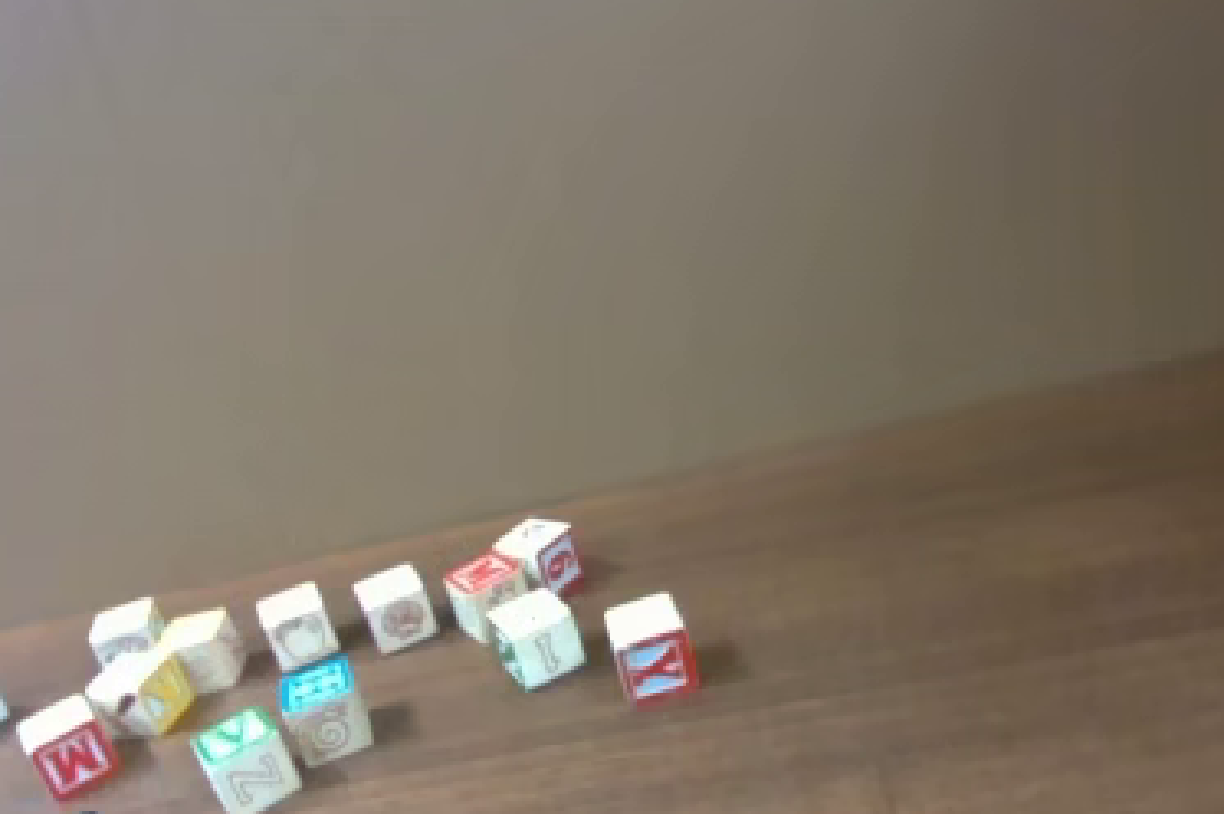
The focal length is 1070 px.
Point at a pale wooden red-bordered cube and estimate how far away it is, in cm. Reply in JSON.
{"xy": [648, 631], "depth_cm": 43.4}
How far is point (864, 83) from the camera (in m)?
0.56
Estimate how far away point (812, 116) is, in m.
0.56
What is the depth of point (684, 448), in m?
0.64
